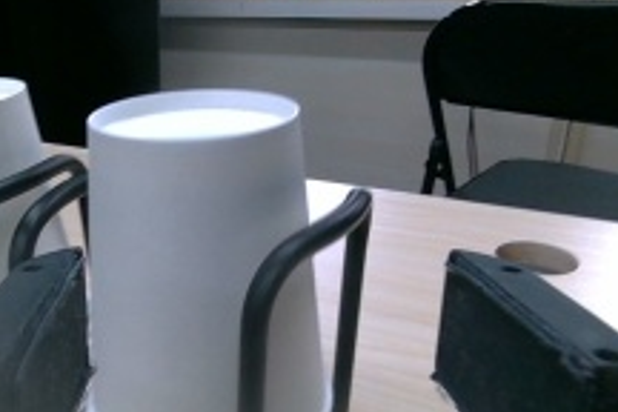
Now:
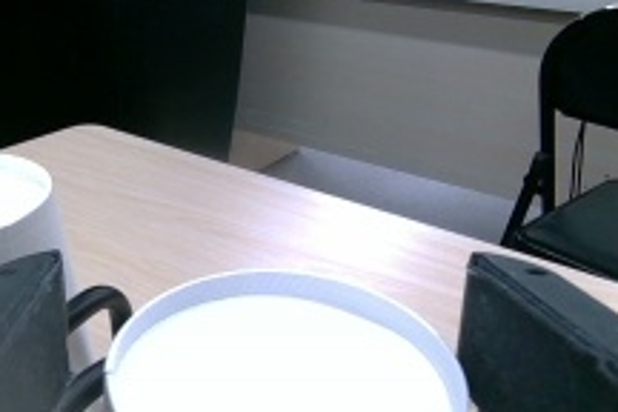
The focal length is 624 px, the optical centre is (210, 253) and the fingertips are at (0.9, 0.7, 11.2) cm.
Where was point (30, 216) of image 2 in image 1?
[12, 98]
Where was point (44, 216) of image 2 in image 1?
[21, 101]
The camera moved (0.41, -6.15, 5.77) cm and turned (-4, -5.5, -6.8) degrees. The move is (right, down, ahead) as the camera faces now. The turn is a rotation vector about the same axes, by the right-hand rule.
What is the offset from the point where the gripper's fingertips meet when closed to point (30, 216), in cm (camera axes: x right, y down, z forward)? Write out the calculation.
Same point in image 1: (12, 98)
Lens distortion: small
With the camera's turn undone = (12, 98) rotated by (4, 5.5, 6.8) degrees = (95, 36)
Shift in y = 36 - 216 = -180 px
Pixels from centre = 36 - 253 = -217 px
Depth = (focal length · move down - pixels from centre · move ahead) / shift = (624 · (-6.15) - (-217) · 5.77) / (-180) = (-3837.6 - (-1252.09)) / (-180) = -2585.51 / (-180) = 14.4 cm
Right of the camera = (x - centre x) · depth / focal length = (30 - 210) · 14.4 / 624 = -4.2 cm
Down from the camera = (y - centre y) · depth / focal length = (216 - 253) · 14.4 / 624 = -0.9 cm
From the fingertips = (right, down, depth) - fingertips = (-4.2, -0.9, 14.4) - (0.9, 0.7, 11.2) = (-5.1, -1.6, 3.2) cm
If I closed now, would that point be between the fingertips? no
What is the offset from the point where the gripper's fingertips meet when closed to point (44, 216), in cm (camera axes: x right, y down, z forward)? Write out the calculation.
Same point in image 1: (21, 101)
Lens distortion: small
With the camera's turn undone = (21, 101) rotated by (4, 5.5, 6.8) degrees = (103, 40)
Shift in y = 40 - 216 = -176 px
Pixels from centre = 40 - 253 = -213 px
Depth = (focal length · move down - pixels from centre · move ahead) / shift = (624 · (-6.15) - (-213) · 5.77) / (-176) = (-3837.6 - (-1229.01)) / (-176) = -2608.59 / (-176) = 14.8 cm
Right of the camera = (x - centre x) · depth / focal length = (44 - 210) · 14.8 / 624 = -3.9 cm
Down from the camera = (y - centre y) · depth / focal length = (216 - 253) · 14.8 / 624 = -0.9 cm
From the fingertips = (right, down, depth) - fingertips = (-3.9, -0.9, 14.8) - (0.9, 0.7, 11.2) = (-4.8, -1.6, 3.6) cm
If I closed now, would that point be between the fingertips? no
